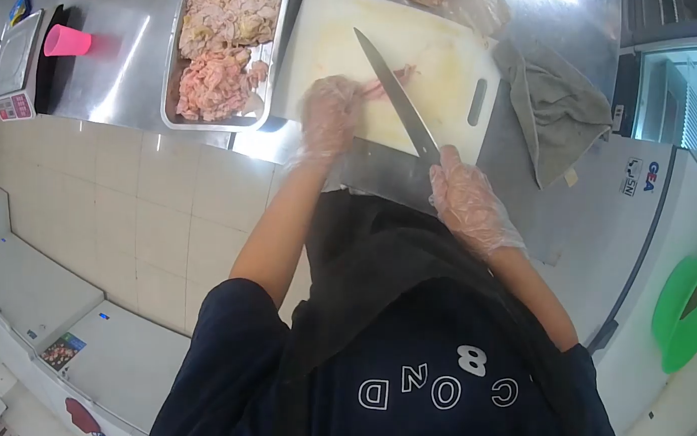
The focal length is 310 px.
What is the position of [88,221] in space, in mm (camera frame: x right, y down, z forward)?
(-1705, -25, 1503)

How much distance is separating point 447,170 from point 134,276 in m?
1.957

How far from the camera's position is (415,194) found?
1.651 ft

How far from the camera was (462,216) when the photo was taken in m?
0.347

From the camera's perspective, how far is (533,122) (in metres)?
0.442

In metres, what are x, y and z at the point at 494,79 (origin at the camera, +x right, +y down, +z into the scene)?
(0.244, -0.235, 0.439)

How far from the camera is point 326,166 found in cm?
41.1

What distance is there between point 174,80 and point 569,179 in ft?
2.454

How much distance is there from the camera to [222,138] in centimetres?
50.1

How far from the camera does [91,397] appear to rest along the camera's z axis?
2.980ft

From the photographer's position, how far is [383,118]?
471mm

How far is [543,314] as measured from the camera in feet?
0.943

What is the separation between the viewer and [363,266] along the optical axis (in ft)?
1.023

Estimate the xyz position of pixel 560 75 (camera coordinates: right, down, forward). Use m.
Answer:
(0.385, -0.268, 0.418)

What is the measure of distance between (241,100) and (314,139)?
16.9 centimetres
